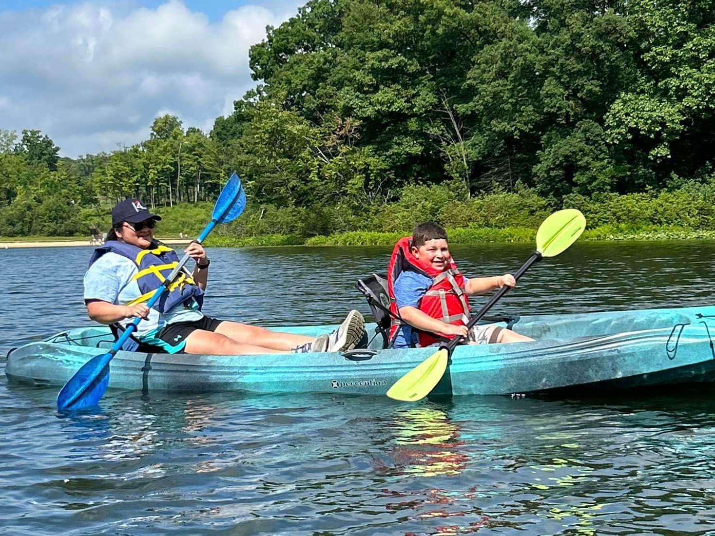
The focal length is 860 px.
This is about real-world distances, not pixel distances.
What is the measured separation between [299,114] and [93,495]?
35334 millimetres

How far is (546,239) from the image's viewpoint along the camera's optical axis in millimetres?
6597

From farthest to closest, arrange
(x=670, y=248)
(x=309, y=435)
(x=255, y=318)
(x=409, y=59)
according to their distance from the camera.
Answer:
(x=409, y=59) → (x=670, y=248) → (x=255, y=318) → (x=309, y=435)

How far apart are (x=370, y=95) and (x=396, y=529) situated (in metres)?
32.0

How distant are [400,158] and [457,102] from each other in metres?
3.22

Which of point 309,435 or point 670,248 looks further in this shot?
point 670,248

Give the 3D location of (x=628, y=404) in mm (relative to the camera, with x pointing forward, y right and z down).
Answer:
(5476, 1723, 866)

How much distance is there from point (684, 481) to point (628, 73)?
25267 millimetres

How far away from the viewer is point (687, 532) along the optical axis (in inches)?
134

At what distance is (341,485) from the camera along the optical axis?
164 inches

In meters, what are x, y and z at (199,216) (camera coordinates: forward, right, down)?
(55.32, -10.17, -3.30)

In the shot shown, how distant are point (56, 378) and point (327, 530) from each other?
3.90m

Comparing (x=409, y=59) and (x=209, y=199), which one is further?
(x=209, y=199)

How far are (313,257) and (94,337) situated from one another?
17100mm

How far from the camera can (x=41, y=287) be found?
54.4 feet

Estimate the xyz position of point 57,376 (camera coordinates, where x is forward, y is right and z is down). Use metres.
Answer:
(6.77, -2.36, 0.86)

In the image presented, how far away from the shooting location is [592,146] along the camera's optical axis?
27888 mm

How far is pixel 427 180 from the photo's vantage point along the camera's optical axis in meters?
36.4

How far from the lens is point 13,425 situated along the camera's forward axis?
5.59 meters

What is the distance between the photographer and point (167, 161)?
60.7m

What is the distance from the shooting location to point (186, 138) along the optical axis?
63160 millimetres

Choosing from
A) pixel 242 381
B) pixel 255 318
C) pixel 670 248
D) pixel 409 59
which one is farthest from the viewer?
pixel 409 59

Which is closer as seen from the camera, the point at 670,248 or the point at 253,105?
the point at 670,248
